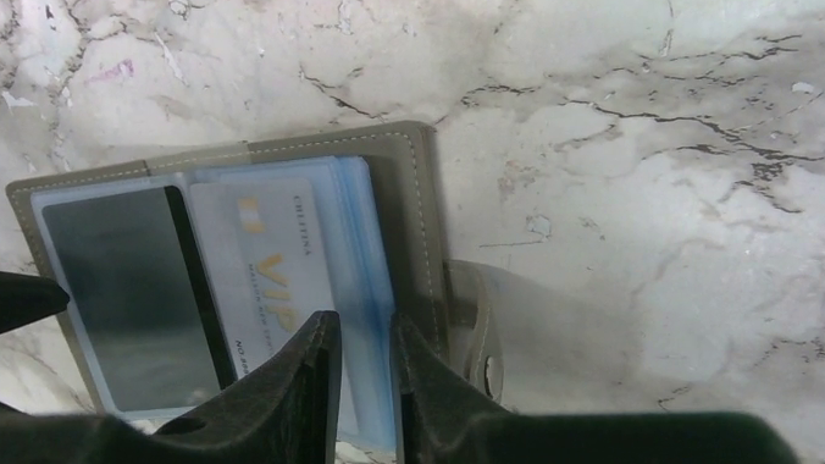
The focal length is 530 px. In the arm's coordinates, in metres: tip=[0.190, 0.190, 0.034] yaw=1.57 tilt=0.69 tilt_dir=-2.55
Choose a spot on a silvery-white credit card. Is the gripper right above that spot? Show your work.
Silvery-white credit card: at (255, 219)
Going straight down, the gripper lands at: (377, 311)
Error right in the image ~ -0.040 m
Error up in the image ~ 0.025 m
Image right, in the arm's axes = (cos(yaw), sin(yaw)) = (cos(1.57), sin(1.57)) = (0.001, 1.000)
Image up, in the arm's axes = (-sin(yaw), cos(yaw)) = (-1.000, 0.001)
Move = error right * image right + error up * image up = -0.040 * (0.001, 1.000) + 0.025 * (-1.000, 0.001) = (-0.025, -0.040) m
Target = tip + move = (0.190, 0.190) + (-0.025, -0.040) = (0.165, 0.150) m
Length of the move = sqrt((-0.025)**2 + (-0.040)**2) = 0.047 m
Lined up (within 0.02 m)? 0.047 >= 0.02, so no
